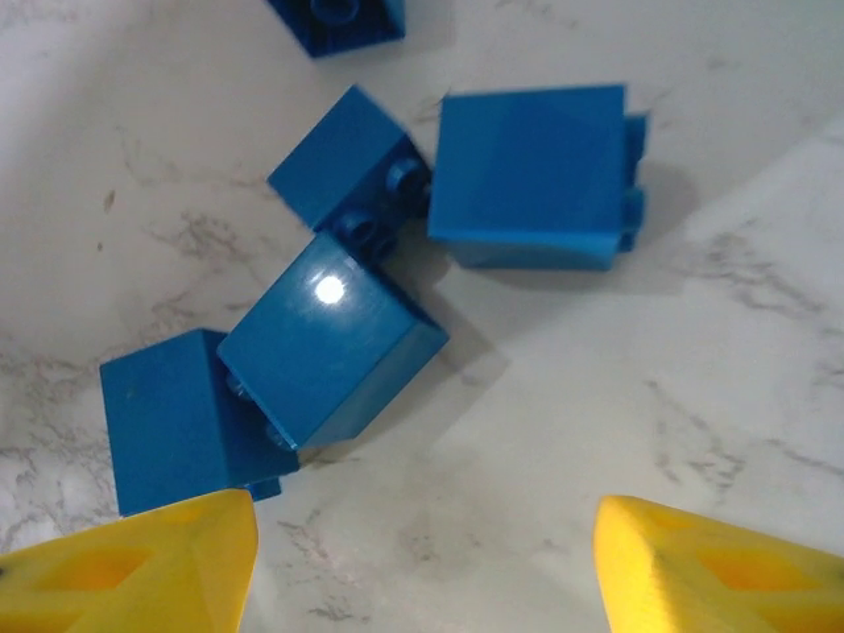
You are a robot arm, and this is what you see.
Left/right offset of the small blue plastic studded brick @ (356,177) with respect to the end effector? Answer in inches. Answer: Left 0.6 in
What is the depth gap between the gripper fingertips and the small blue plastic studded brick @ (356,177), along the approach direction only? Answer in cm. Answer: 4.9 cm
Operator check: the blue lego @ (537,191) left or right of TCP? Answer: Right
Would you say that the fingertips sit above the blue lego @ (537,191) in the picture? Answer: No
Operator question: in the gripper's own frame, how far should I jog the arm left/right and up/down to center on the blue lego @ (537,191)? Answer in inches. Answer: Right 0.9 in, then up 2.0 in
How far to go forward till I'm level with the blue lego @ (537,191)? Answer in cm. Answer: 3.6 cm
